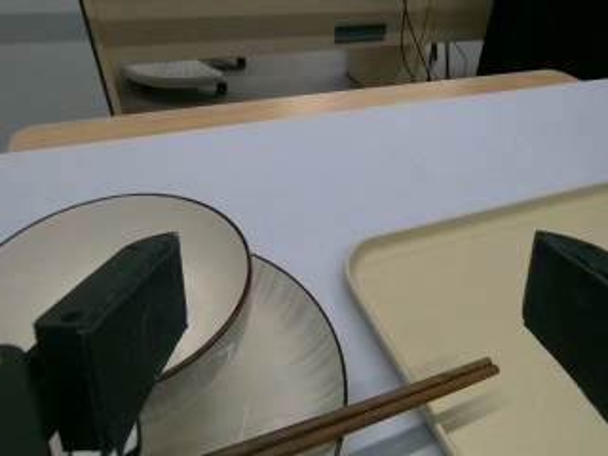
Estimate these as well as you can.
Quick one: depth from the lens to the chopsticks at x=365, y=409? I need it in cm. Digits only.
17.1
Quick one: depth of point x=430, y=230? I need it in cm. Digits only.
30.4
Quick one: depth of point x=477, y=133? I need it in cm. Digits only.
44.4
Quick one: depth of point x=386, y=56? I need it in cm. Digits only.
177.5
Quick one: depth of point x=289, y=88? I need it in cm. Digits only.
194.6
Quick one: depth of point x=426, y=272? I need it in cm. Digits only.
28.0
